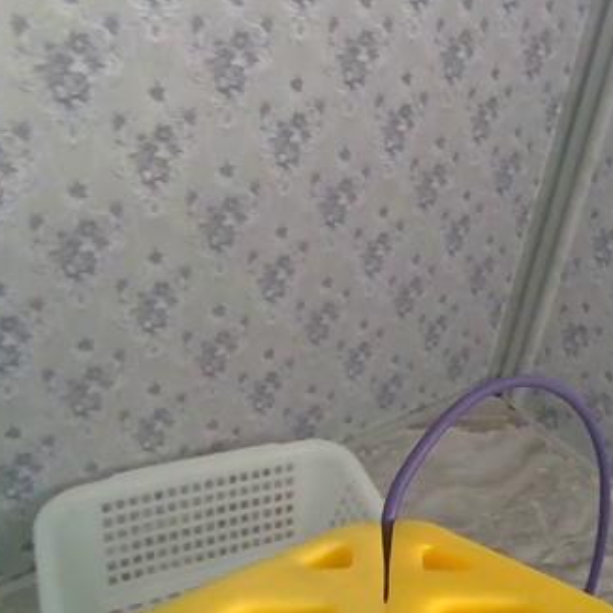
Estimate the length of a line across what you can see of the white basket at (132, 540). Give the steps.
Physical size ~ 26.5 cm
Edge pixels: (41, 601), (334, 444)
Apparent size = sqrt((334 - 41)**2 + (601 - 444)**2) = 332 px
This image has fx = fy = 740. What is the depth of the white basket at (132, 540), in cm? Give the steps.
Distance = focal length * physical size / apparent size = 740 * 26.5 / 332 = 59.1 cm
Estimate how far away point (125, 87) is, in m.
0.494
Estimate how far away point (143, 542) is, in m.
0.611
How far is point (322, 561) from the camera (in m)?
0.081
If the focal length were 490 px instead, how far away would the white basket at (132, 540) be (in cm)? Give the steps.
Distance = focal length * physical size / apparent size = 490 * 26.5 / 332 = 39.1 cm
